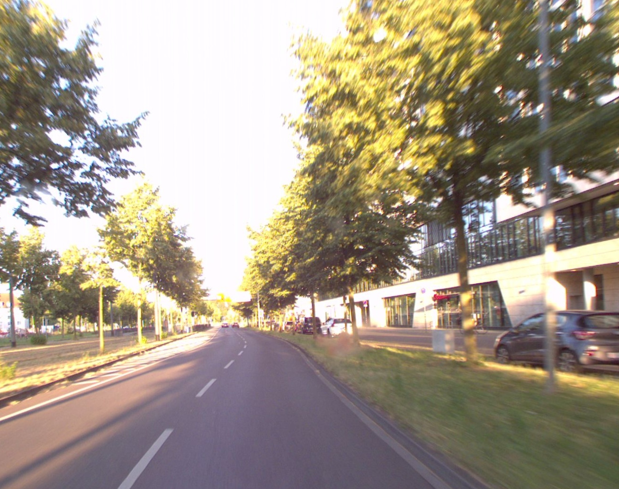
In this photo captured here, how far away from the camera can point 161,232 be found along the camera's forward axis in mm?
29164

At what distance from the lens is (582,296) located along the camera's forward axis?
30513 millimetres

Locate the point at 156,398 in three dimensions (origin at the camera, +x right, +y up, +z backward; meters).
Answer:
(-3.03, -2.96, -8.36)

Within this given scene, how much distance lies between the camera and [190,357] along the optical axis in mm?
18080

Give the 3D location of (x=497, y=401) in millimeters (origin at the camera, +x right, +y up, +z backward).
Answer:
(2617, -2252, -6897)

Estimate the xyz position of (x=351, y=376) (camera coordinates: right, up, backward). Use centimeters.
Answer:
(84, -279, -978)

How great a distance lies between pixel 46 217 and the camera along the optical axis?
1121 cm

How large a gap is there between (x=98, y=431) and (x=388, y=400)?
423cm

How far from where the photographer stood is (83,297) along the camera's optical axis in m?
54.8

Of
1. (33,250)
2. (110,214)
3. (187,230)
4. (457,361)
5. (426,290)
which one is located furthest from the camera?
(426,290)

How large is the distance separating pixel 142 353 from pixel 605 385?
729 inches

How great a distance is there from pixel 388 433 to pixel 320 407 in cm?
184

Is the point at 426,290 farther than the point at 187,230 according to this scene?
Yes

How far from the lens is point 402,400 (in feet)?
22.7

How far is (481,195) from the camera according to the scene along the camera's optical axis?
497 inches

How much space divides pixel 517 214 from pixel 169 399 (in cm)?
2627

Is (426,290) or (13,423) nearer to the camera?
(13,423)

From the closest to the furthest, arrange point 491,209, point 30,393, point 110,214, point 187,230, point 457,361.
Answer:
point 30,393
point 457,361
point 110,214
point 491,209
point 187,230

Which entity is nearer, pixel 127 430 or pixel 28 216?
pixel 127 430

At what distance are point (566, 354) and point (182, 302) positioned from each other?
4959 centimetres

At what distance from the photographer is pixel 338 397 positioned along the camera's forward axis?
869 centimetres

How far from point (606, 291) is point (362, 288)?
38809 millimetres

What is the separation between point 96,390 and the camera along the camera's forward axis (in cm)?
921
